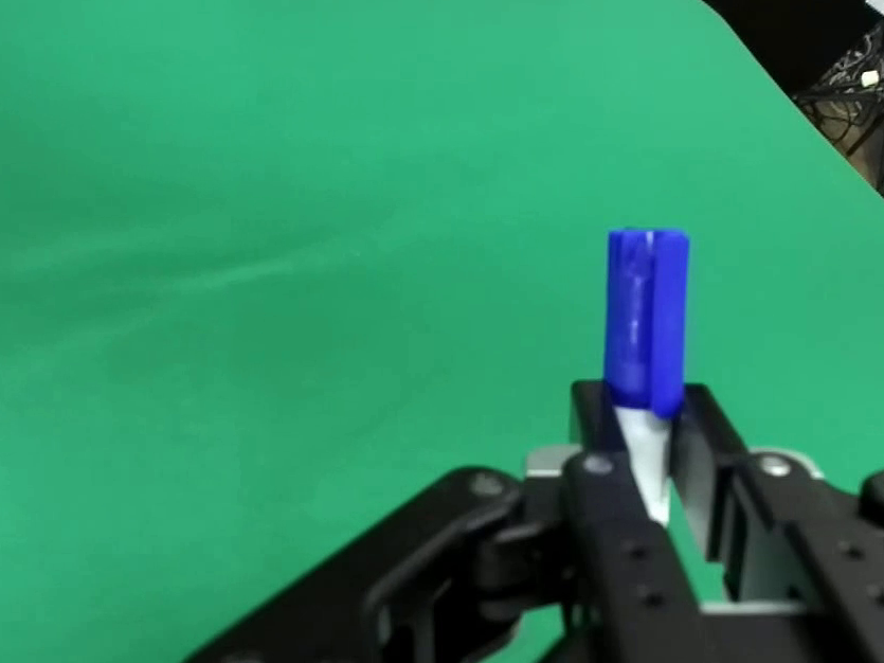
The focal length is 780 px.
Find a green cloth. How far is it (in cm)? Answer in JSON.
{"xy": [231, 190], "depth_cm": 39.4}
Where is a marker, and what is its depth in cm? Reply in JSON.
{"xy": [650, 253], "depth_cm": 15.9}
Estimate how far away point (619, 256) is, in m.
0.162
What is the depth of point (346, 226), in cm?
41.8
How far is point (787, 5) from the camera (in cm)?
222.2
